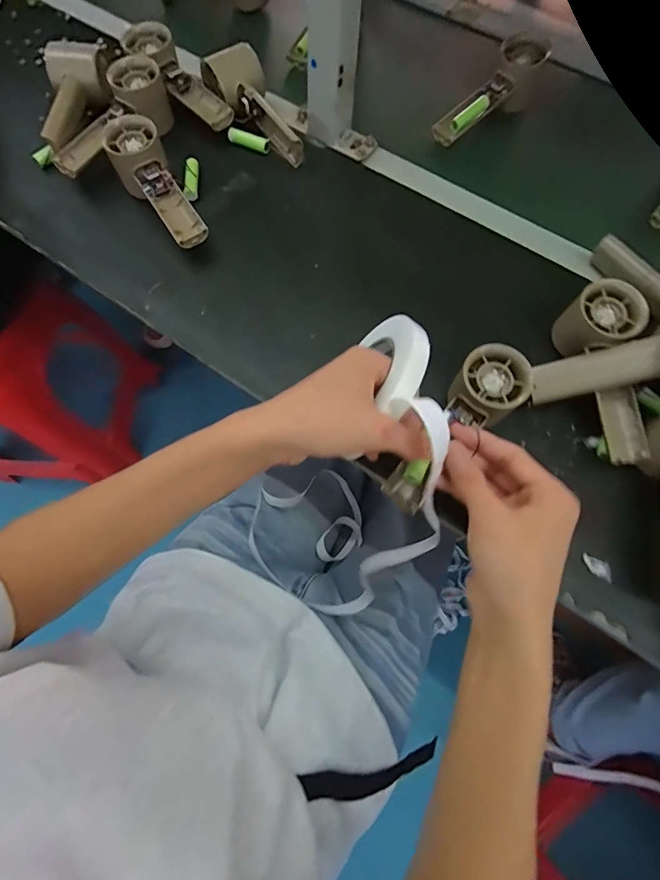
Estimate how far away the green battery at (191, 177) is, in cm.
46.7
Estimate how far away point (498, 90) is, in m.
0.48
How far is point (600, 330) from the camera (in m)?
0.35
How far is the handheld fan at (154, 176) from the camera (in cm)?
43.8
